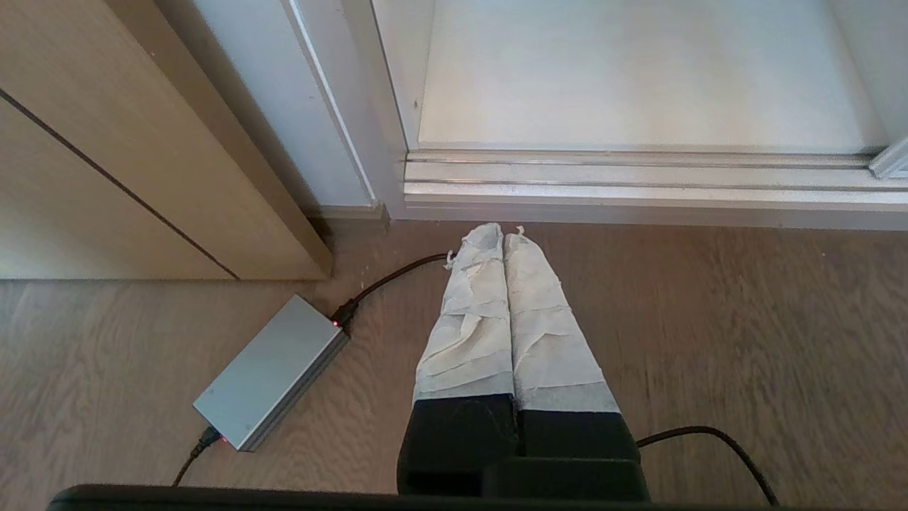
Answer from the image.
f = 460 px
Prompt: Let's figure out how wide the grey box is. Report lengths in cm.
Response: 11.1

